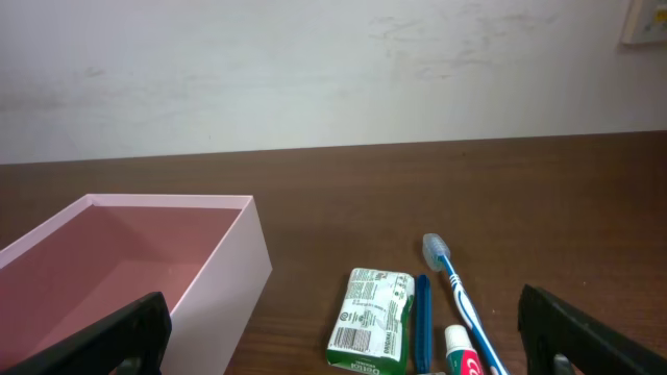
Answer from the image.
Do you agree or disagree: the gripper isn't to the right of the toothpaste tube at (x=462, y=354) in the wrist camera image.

agree

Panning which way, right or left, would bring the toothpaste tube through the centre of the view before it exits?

right

